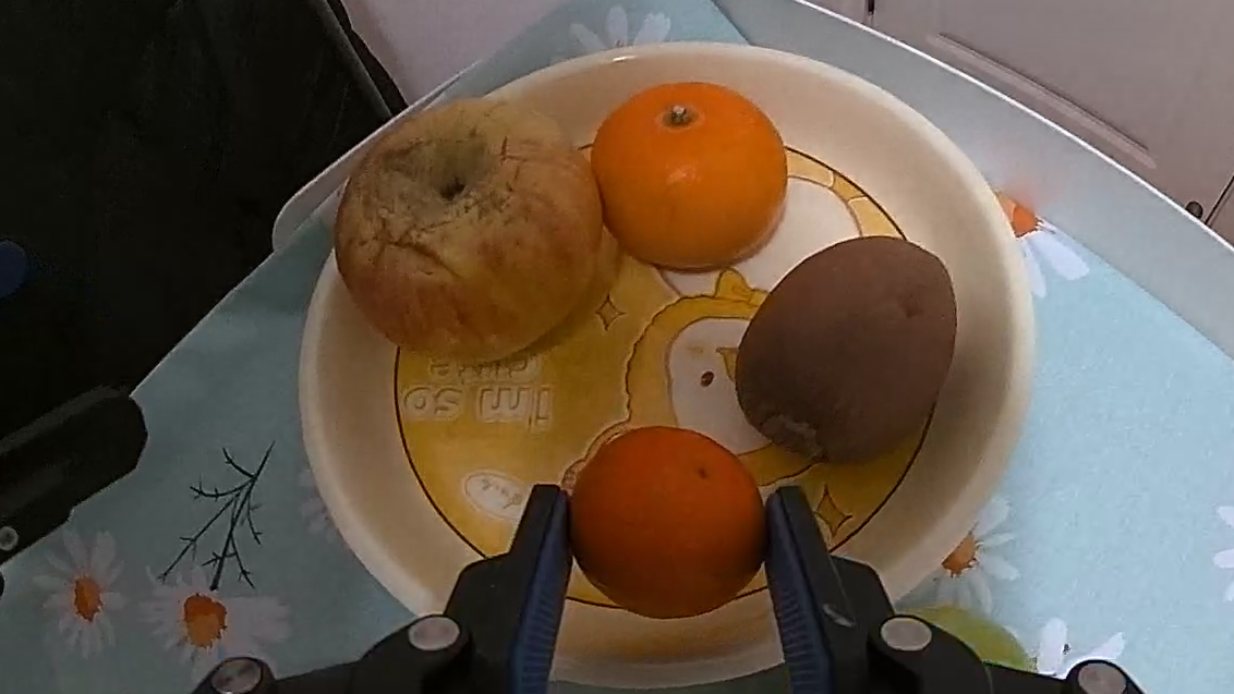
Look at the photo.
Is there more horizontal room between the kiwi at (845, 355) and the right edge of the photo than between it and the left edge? no
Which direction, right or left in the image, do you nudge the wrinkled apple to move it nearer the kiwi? right
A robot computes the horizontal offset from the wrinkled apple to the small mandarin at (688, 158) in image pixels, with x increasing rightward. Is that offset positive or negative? positive
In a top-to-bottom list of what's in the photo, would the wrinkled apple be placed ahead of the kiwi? yes
